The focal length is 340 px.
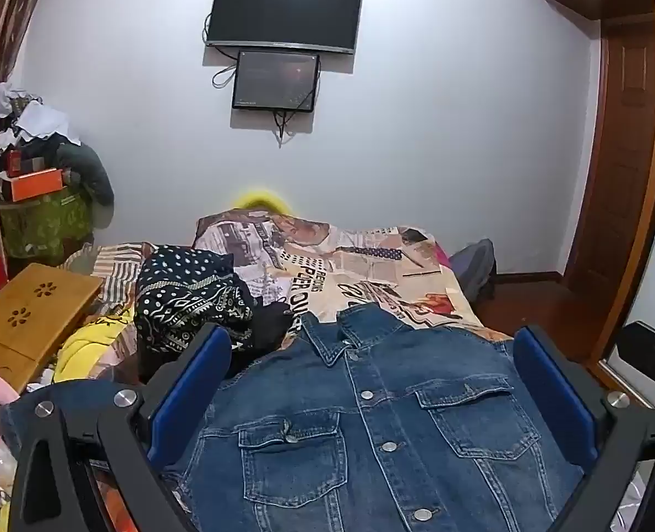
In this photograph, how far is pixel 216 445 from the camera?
1.166 feet

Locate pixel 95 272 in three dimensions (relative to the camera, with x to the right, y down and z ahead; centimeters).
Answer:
(-80.1, 4.4, 96.1)

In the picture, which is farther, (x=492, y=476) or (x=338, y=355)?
(x=338, y=355)

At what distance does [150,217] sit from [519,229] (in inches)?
87.22

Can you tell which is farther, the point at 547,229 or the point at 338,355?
the point at 547,229

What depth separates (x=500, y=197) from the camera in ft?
5.971

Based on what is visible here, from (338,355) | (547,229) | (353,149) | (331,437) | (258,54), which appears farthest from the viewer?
(547,229)

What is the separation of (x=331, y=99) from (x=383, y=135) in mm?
323

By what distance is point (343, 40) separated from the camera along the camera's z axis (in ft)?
4.325

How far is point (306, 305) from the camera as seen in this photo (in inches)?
25.99

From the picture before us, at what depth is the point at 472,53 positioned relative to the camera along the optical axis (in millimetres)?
1435

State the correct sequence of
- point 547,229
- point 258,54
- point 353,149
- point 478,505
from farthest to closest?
point 547,229, point 353,149, point 258,54, point 478,505

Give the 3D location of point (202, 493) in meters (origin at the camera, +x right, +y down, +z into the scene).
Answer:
(-0.136, 0.236, 0.274)

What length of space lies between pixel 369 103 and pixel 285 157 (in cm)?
49.4

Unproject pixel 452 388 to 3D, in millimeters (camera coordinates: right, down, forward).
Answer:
(153, 159, 387)

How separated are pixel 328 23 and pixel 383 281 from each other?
1227 mm

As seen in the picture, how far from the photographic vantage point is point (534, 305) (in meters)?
1.800

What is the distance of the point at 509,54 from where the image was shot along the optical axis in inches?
56.91

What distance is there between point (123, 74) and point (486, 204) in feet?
7.118

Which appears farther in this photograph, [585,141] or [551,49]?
[585,141]

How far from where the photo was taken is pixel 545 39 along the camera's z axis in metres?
1.402

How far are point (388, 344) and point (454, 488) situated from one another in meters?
0.292

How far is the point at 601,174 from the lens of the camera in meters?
1.604
